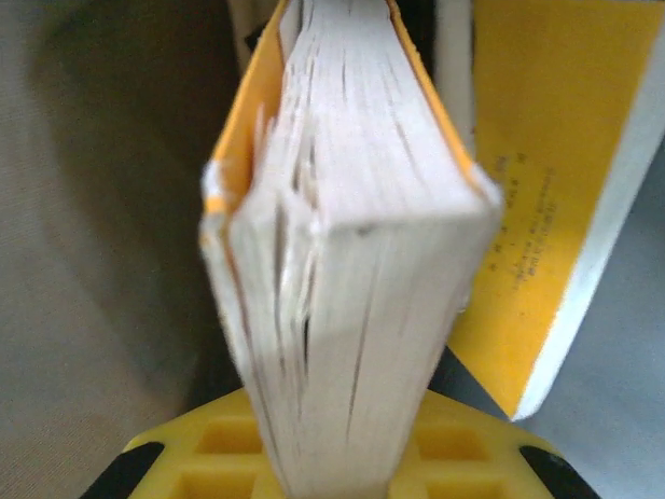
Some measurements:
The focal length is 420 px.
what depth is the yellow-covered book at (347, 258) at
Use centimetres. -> Roughly 4.2cm from the viewpoint.
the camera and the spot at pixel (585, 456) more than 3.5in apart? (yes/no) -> Yes
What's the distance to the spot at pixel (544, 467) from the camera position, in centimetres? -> It's about 5.8cm away.
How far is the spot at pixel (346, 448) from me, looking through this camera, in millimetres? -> It's 53mm away.
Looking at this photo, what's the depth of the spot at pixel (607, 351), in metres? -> Somewhere near 0.121m.
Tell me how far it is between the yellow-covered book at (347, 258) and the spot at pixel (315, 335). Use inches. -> It's about 0.4in.
